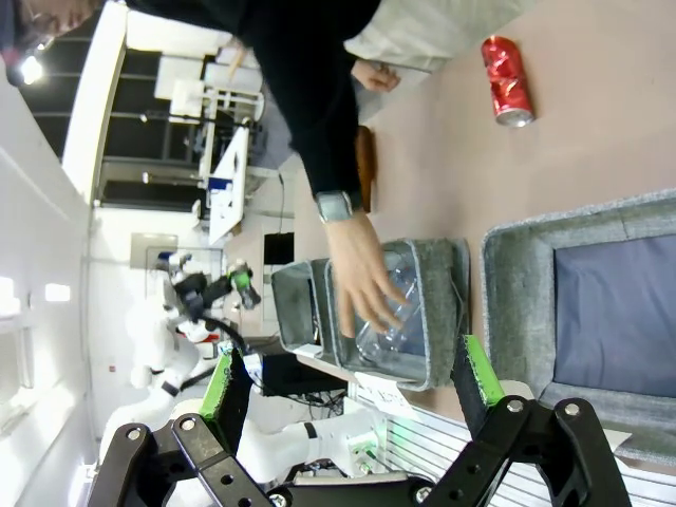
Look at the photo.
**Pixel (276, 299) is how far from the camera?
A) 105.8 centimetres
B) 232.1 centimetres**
A

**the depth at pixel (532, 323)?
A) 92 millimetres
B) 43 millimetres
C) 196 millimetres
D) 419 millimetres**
D

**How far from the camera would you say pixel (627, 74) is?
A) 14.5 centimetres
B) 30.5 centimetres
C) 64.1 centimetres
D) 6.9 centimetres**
B

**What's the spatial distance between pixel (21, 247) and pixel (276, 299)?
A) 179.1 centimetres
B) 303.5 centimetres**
B

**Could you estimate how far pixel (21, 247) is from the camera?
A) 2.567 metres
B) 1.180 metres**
A

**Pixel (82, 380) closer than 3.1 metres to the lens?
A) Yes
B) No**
B

